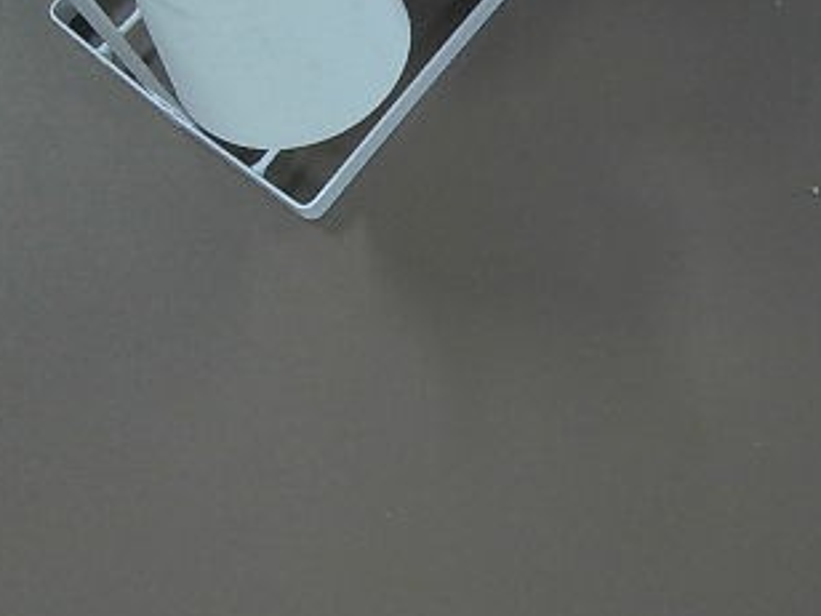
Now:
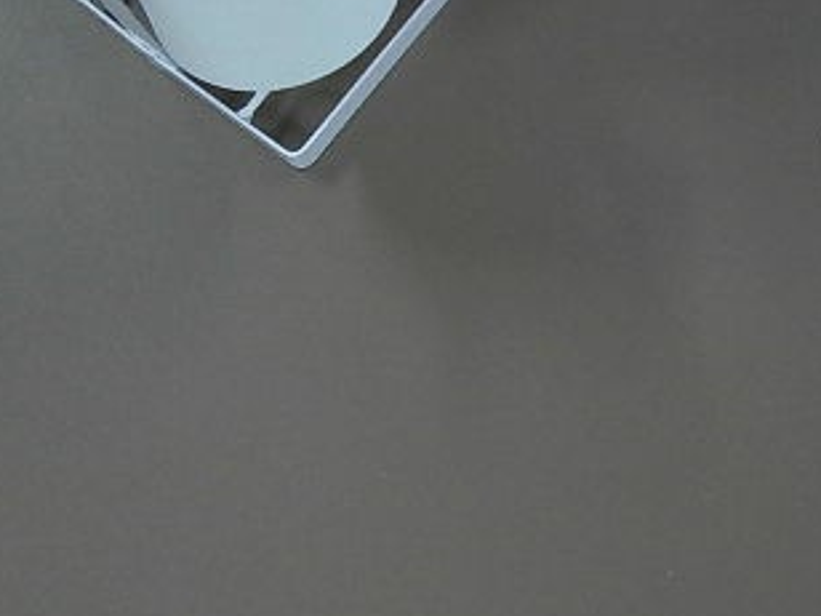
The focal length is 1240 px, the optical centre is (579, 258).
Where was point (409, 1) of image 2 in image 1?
[415, 63]
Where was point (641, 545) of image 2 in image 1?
[636, 582]
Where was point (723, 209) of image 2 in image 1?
[714, 259]
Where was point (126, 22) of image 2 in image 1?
[146, 82]
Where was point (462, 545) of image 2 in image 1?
[464, 582]
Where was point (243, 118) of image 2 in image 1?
[257, 173]
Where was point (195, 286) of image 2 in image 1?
[210, 333]
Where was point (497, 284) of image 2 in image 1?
[498, 330]
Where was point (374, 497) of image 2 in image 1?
[380, 535]
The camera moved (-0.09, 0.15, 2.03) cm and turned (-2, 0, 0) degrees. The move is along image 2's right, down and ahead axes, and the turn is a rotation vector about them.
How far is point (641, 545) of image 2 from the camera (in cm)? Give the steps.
In image 1: (636, 582)
Lens distortion: small
Corrected for the turn = (636, 582) rotated by (2, 0, 0) degrees = (636, 536)
Disparity in y = 536 - 545 = -9 px, too small to triangulate
Depth ≈ 41.0 cm
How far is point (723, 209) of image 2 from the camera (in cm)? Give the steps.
In image 1: (714, 259)
Lens distortion: small
Corrected for the turn = (714, 259) rotated by (2, 0, 0) degrees = (714, 216)
Disparity in x = 714 - 723 = -9 px, too small to triangulate
Depth ≈ 43.6 cm
